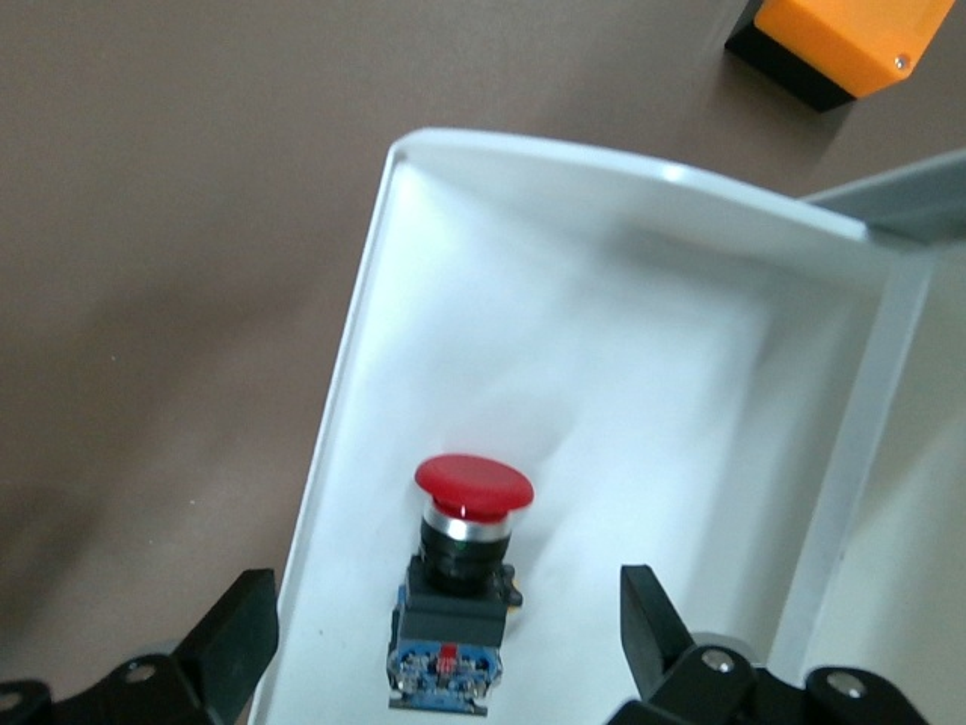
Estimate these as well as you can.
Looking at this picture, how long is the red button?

1.5 inches.

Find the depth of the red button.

7.1 inches.

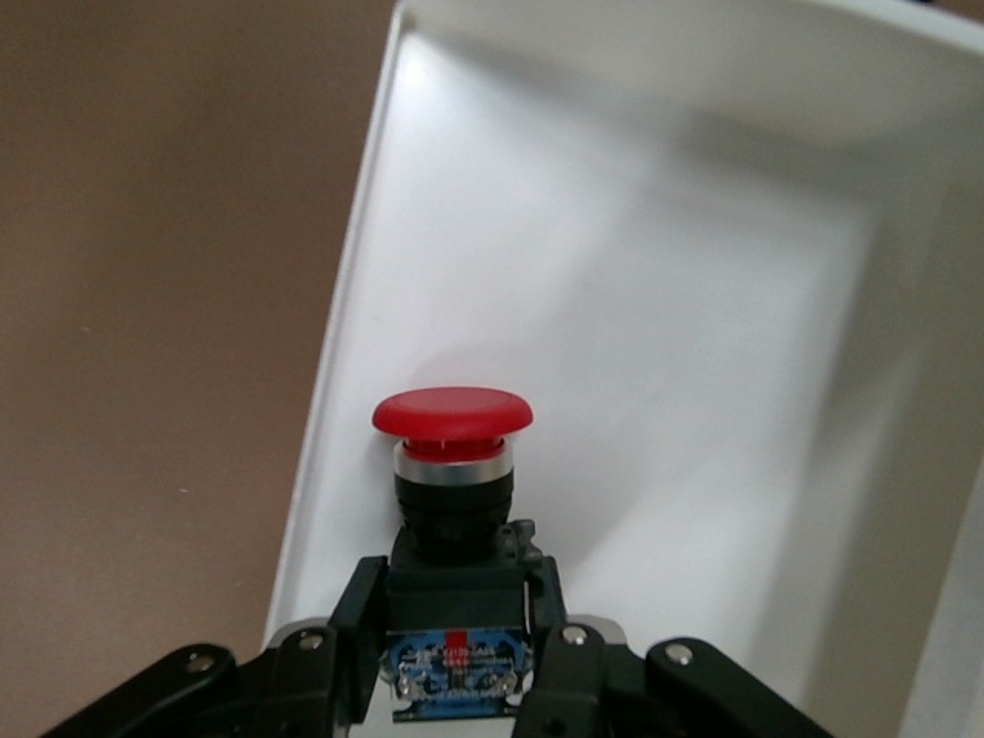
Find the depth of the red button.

4.8 inches.

